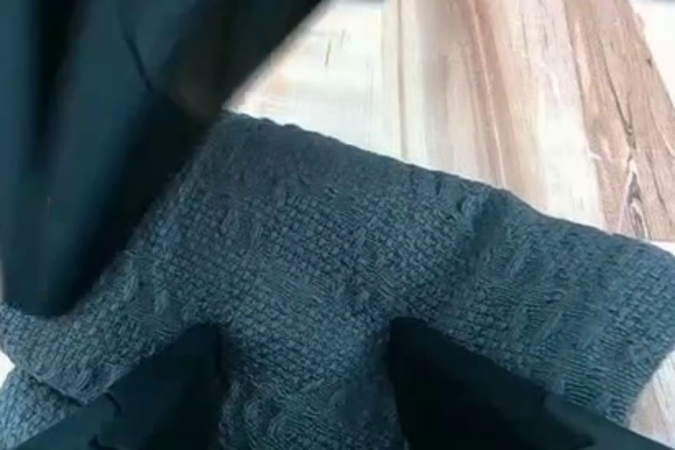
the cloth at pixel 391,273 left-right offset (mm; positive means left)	-14
